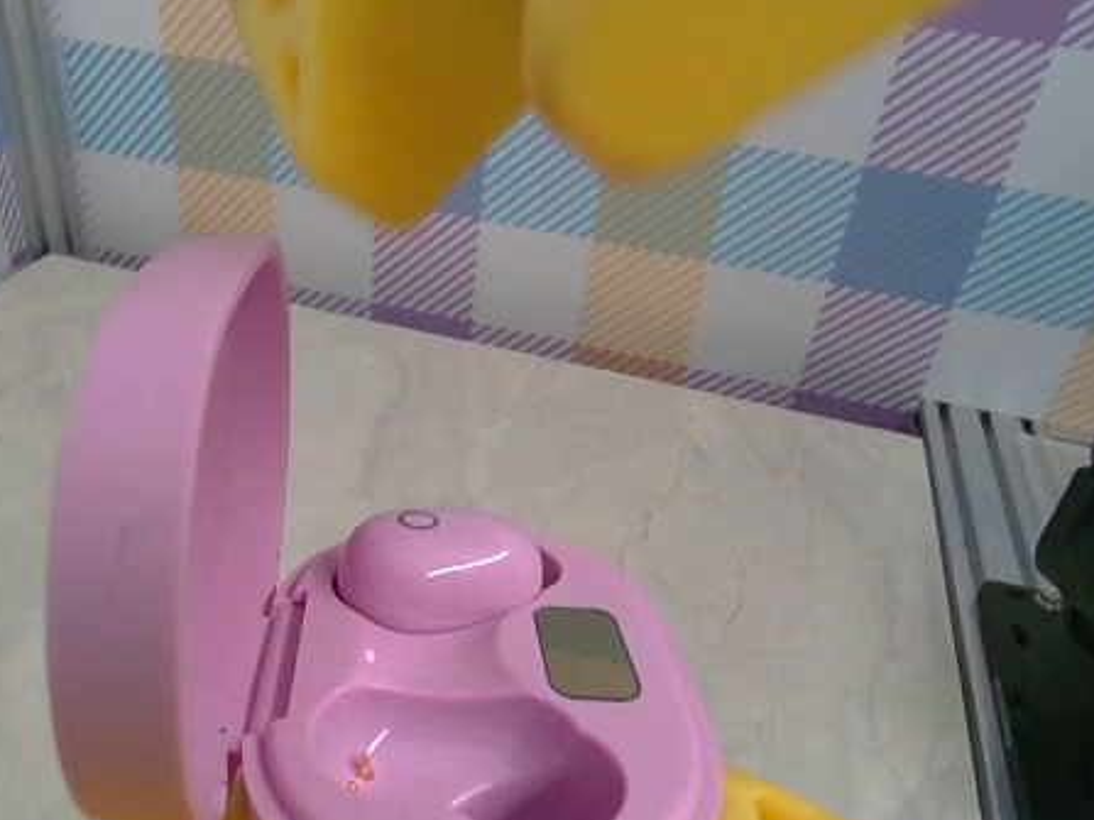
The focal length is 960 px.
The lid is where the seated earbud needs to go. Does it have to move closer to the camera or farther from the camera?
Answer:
Closer.
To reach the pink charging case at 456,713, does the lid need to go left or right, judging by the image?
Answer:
Right.
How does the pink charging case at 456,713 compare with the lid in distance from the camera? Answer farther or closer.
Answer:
Farther.
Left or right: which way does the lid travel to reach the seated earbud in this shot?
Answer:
Right.
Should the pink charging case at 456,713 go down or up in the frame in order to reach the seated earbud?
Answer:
Up.
